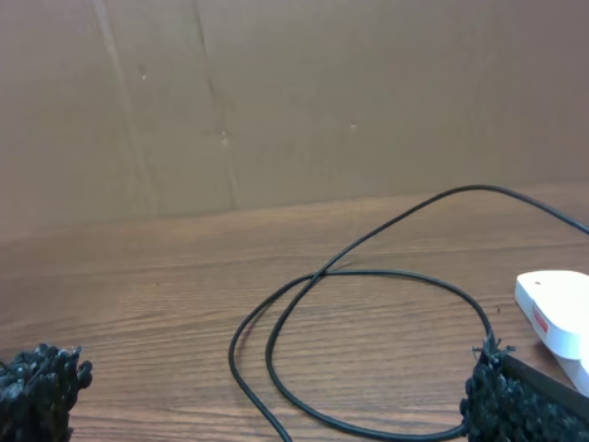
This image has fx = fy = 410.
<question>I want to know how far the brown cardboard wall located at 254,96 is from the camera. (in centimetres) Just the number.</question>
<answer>58.9</answer>
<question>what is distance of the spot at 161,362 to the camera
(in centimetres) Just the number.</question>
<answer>36.8</answer>
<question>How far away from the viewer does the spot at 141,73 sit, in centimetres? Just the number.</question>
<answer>58.9</answer>
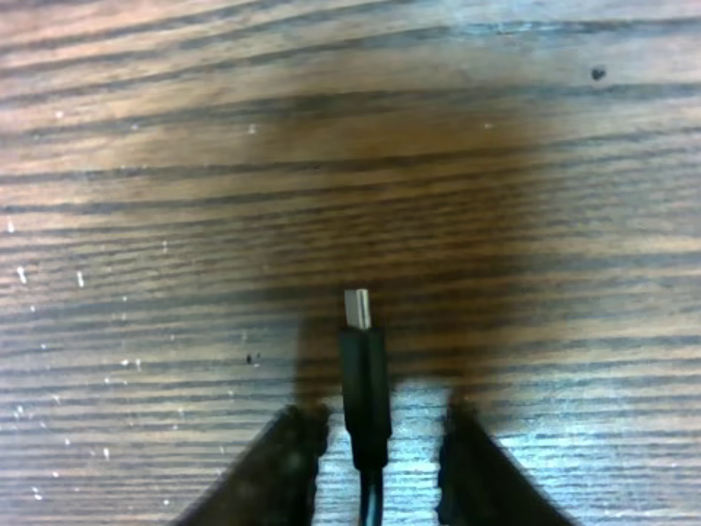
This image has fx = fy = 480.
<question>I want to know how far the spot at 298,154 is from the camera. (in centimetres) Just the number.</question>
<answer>8.7</answer>
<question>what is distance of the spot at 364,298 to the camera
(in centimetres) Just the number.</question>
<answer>9.3</answer>
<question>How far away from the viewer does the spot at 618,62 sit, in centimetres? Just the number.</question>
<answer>7.5</answer>
